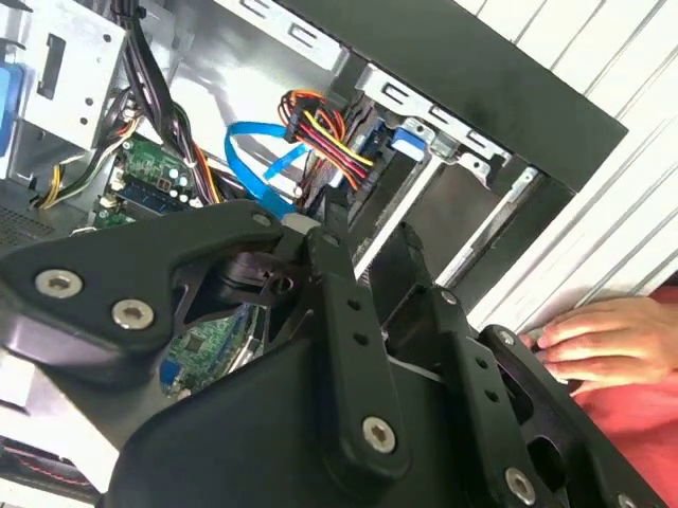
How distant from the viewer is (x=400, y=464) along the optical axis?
0.203 ft

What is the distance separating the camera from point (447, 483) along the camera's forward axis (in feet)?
0.234

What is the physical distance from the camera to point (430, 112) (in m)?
0.194

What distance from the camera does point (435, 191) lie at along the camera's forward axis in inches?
13.91

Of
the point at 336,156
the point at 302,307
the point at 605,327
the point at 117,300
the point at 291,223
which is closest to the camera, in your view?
the point at 117,300

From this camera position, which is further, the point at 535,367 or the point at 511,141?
the point at 511,141

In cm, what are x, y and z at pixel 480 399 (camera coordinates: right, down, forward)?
(2.8, 3.0, 8.3)

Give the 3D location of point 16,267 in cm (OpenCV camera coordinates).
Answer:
(-5.0, 0.3, 6.5)

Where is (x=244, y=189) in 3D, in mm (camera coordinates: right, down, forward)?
(-73, -48, 329)

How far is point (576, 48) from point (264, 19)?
11.54 inches

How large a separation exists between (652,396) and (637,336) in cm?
25.4

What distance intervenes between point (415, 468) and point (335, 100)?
0.160 metres

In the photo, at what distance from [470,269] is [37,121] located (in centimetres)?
22.9

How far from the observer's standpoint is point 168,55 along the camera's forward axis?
0.278 meters

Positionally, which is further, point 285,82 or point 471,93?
point 285,82

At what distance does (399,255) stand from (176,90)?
286 mm

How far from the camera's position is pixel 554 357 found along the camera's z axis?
1.441 feet

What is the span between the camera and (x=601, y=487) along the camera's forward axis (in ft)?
0.264

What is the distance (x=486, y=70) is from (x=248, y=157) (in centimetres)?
24.3

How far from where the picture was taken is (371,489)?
6.1 cm

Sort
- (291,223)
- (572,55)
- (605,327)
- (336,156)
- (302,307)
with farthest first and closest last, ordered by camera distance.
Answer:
(605,327)
(572,55)
(336,156)
(291,223)
(302,307)

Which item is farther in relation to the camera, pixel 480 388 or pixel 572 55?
pixel 572 55

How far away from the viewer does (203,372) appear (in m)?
0.477
